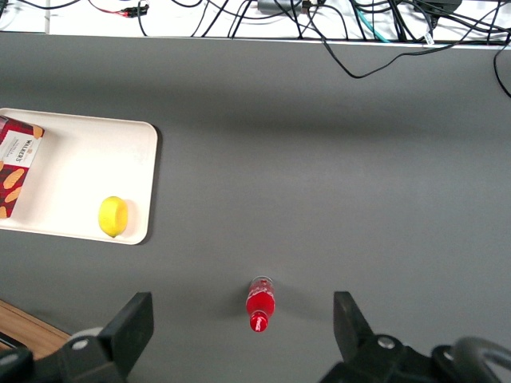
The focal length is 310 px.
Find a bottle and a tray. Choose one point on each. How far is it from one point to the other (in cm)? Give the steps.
Bottle: at (261, 299), depth ≈ 52.5 cm
Tray: at (91, 159), depth ≈ 68.1 cm
Offset across the image ≈ 45.7 cm
Depth offset = 68.1 − 52.5 = 15.6 cm
Distance = √(offset across the image² + depth offset²) = √(45.7² + 15.6²) = 48.3 cm
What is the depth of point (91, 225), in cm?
67.6
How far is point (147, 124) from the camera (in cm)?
67.4
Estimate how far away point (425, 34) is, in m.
0.657
